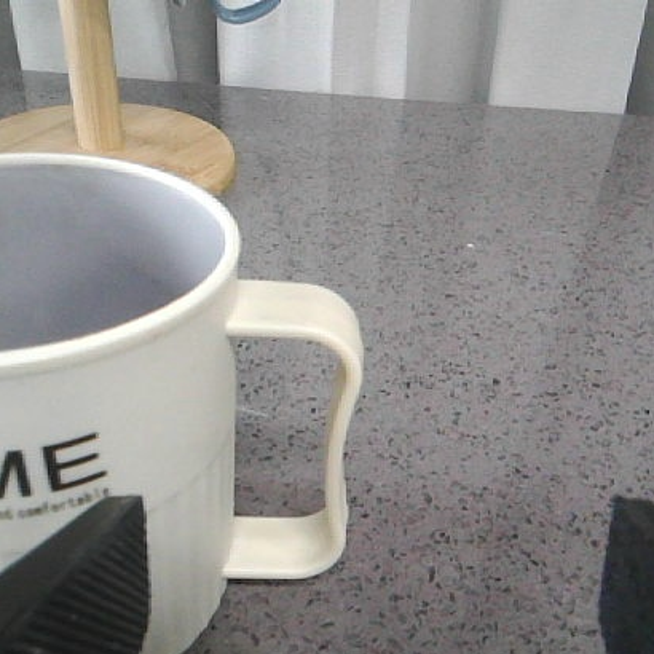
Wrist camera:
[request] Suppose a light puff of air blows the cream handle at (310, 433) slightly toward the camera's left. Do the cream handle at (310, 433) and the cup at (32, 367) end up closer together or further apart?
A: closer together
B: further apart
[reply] A
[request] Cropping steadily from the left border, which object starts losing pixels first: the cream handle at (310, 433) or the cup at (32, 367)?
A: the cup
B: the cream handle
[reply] A
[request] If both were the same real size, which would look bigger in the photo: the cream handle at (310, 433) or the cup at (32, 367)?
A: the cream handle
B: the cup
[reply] B
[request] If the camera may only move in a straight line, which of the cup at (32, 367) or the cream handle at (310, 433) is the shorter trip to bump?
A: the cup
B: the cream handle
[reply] A
